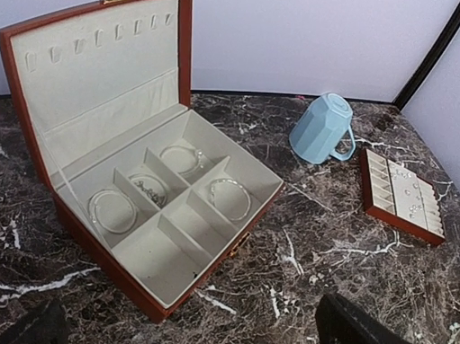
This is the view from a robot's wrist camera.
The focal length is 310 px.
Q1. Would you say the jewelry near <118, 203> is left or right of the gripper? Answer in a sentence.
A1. With respect to the fingers, the jewelry near <118, 203> is located on the left.

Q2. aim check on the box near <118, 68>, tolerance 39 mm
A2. Nope

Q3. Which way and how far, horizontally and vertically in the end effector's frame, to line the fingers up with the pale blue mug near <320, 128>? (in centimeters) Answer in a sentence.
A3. The gripper should go 21.5 cm to the right and 6.4 cm down.

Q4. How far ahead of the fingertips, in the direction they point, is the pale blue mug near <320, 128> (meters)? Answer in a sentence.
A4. The approach-axis offset between the TCP and the pale blue mug near <320, 128> is 0.385 m.

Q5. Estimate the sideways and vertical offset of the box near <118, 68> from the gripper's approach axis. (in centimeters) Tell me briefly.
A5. You'd move 7.9 cm to the left and 4.1 cm up.

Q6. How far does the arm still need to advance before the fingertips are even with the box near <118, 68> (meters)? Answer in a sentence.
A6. Depth-wise, along the approach, the box near <118, 68> lies in front of the fingers by 0.276 m.

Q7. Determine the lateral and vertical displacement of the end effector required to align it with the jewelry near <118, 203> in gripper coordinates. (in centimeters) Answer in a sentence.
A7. Move the gripper 8.8 cm to the left and 12.0 cm down.

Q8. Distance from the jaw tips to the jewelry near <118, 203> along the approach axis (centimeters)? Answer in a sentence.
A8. Moving straight along its axis, the tool tip reaches the level of the jewelry near <118, 203> after 25.5 cm.

